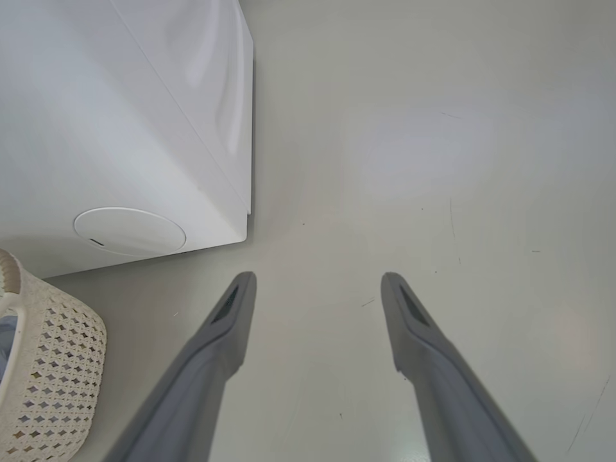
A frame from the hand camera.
1. 10 cm: is the washing machine at [58, 128] farther than that from the camera?
Yes
2. Pixel [151, 183] and pixel [205, 58]: which of them is farther from the lens?
Pixel [205, 58]
3. The round white cap at [129, 231] is how far from the camera, in centimetres?
32.7 cm
4. What's the distance from my viewpoint to the basket at [58, 359], in centimetres?
28.9 cm
5. Tell me the distance from the camera to pixel [436, 91]. (Unit: centimetres)
42.6 cm
6. Could you estimate how far pixel [548, 276] is from the camera, in centimetres?
28.4 cm
